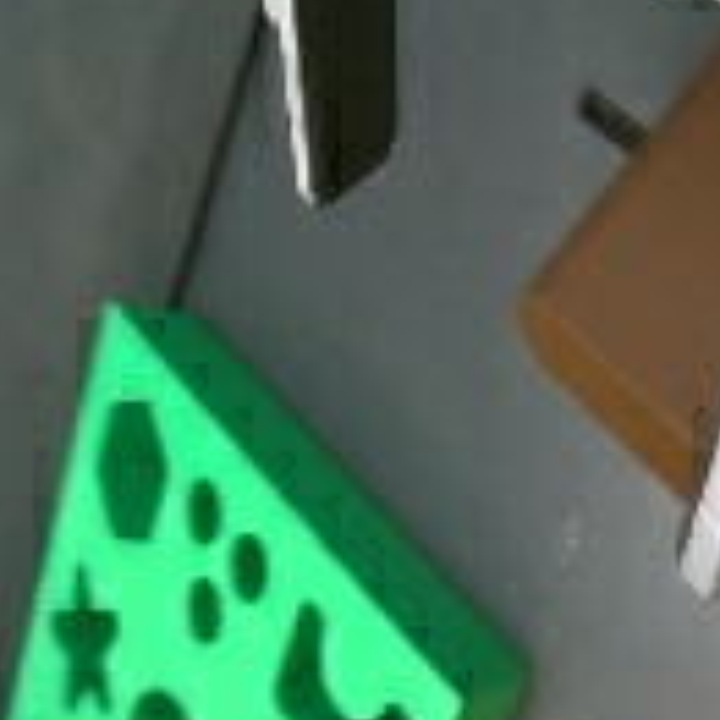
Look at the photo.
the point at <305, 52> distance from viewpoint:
15.4 centimetres.
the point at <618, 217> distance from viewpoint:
20.4 centimetres.
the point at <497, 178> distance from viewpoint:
34.2 centimetres.
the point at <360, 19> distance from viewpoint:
15.9 centimetres.
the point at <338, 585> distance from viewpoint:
32.2 centimetres.
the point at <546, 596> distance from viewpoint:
31.9 centimetres.
